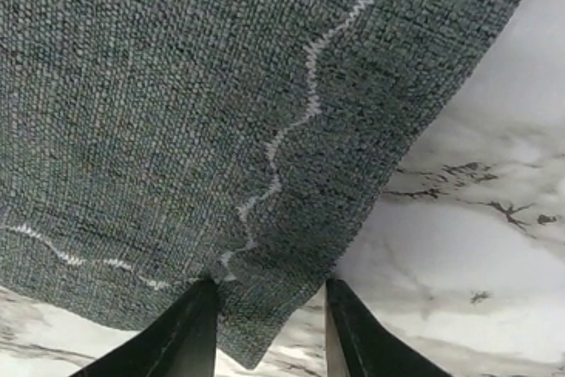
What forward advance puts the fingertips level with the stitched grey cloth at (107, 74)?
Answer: 0.7 centimetres
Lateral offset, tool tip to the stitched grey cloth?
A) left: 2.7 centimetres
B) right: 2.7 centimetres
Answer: A
